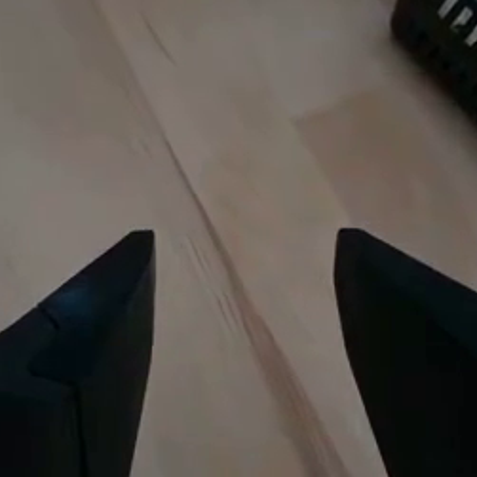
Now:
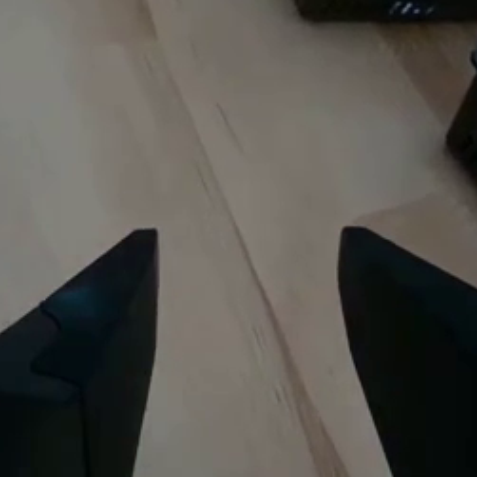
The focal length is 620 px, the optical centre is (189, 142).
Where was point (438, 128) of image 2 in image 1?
[380, 13]
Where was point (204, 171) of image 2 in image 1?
[129, 84]
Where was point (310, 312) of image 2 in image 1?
[251, 221]
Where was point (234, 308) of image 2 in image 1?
[169, 225]
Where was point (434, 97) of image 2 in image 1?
out of view
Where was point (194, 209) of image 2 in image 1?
[121, 126]
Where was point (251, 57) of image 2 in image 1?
out of view
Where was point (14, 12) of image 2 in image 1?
out of view
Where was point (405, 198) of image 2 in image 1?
[349, 92]
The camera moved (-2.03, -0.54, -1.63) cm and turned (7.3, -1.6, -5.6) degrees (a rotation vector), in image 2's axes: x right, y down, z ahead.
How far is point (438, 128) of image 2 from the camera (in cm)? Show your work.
In image 1: (380, 13)
Lens distortion: small
With the camera's turn undone = (380, 13) rotated by (-7.3, 1.6, 5.6) degrees = (404, 113)
Parallax in x = 404 - 438 = -34 px
Pixels from centre = 404 - 189 = 215 px
Depth = (focal length * move right - pixels from centre * move ahead) / parallax = (620 * (-2.03) - 215 * (-1.63)) / (-34) = (-1258.6 - (-350.45)) / (-34) = -908.15 / (-34) = 26.7 cm
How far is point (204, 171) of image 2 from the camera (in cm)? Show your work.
In image 1: (129, 84)
Lens distortion: small
With the camera's turn undone = (129, 84) rotated by (-7.3, 1.6, 5.6) degrees = (149, 158)
Parallax in x = 149 - 204 = -55 px
Pixels from centre = 149 - 189 = -40 px
Depth = (focal length * move right - pixels from centre * move ahead) / parallax = (620 * (-2.03) - (-40) * (-1.63)) / (-55) = (-1258.6 - 65.2) / (-55) = -1323.8 / (-55) = 24.1 cm
